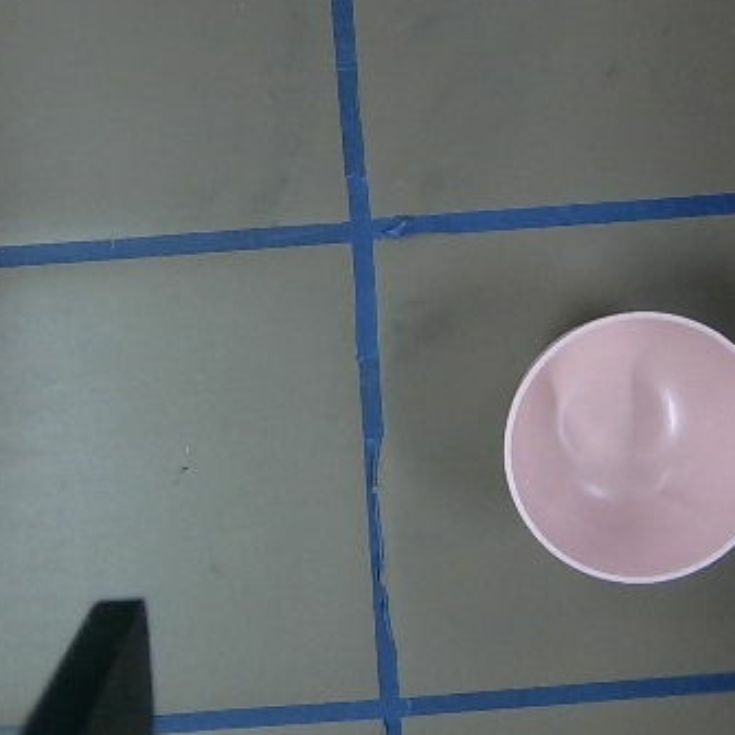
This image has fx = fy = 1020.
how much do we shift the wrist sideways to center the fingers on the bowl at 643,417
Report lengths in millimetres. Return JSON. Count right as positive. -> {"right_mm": 111}
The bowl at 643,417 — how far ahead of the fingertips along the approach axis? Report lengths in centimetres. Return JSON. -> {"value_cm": 31.8}
